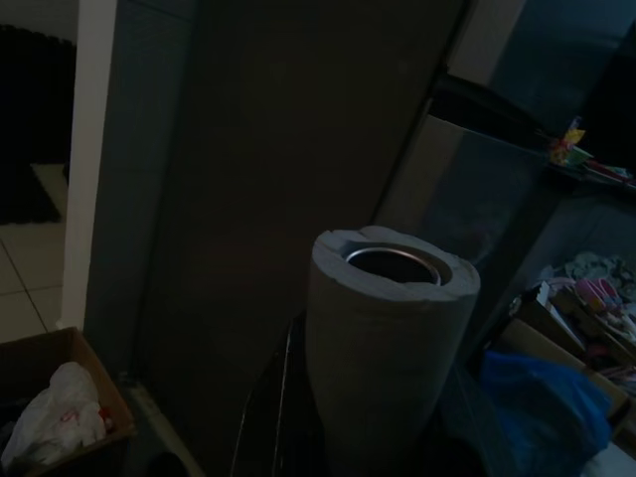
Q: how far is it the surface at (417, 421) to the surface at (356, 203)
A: distance from the surface at (417, 421) to the surface at (356, 203) is roughly 42.8cm
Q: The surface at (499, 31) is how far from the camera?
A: The surface at (499, 31) sits 37.4cm from the camera.
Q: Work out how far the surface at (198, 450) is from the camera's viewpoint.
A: In camera coordinates, the surface at (198, 450) has a depth of 82.7cm.
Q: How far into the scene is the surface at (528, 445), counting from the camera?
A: The surface at (528, 445) appears at a camera distance of 106.7cm.
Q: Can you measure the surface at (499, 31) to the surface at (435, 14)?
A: The real-world distance between the surface at (499, 31) and the surface at (435, 14) is approximately 6.4cm.
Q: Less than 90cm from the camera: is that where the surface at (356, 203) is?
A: Yes
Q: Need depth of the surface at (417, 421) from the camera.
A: The surface at (417, 421) appears at a camera distance of 6.4cm.
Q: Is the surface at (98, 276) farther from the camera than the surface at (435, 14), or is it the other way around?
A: Depth comparison of the surface at (98, 276) and the surface at (435, 14): the farther is the surface at (98, 276).
